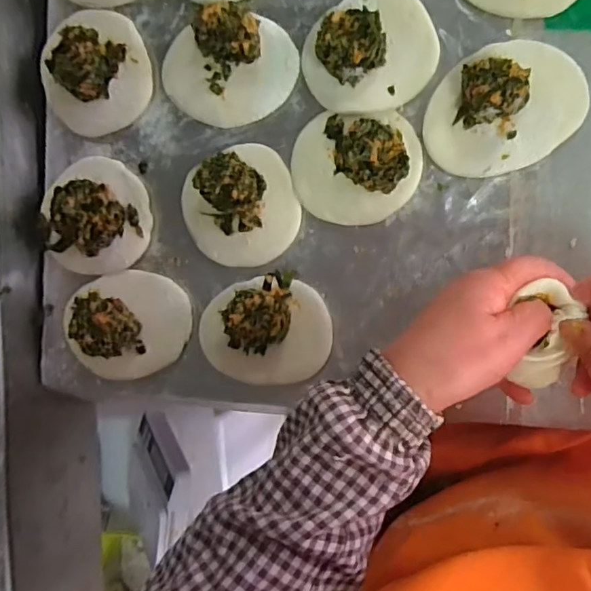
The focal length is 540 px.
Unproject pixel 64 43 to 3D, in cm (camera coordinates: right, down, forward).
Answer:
(-16.2, -18.5, 42.8)

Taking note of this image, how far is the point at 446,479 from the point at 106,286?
29.2cm

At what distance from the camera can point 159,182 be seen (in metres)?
0.437

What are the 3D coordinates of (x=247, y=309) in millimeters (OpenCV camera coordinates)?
(-28, 8, 384)

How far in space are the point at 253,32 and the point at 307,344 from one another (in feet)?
0.730

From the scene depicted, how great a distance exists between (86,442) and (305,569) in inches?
12.51

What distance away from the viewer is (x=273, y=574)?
0.878 ft

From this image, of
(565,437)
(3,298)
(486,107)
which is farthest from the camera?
(3,298)

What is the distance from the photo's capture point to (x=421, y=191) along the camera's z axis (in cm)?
37.0

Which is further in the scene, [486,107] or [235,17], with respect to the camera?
[235,17]

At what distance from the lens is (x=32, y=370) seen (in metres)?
0.476

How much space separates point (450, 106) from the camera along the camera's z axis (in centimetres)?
35.5

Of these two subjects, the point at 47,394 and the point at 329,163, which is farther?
the point at 47,394

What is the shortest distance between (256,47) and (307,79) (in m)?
0.040

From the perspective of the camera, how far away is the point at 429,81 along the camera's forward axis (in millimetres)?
364

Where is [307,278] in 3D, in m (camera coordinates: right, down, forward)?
(0.012, -0.013, 0.404)

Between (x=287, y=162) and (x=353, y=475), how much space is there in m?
0.232

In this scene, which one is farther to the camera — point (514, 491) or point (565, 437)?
point (565, 437)

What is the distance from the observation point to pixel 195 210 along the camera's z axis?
42.1cm

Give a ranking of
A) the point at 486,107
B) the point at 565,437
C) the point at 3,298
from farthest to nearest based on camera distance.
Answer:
the point at 3,298, the point at 565,437, the point at 486,107

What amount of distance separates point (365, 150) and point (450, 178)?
0.062m

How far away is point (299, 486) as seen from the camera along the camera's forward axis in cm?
27.3

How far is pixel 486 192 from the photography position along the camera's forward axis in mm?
355
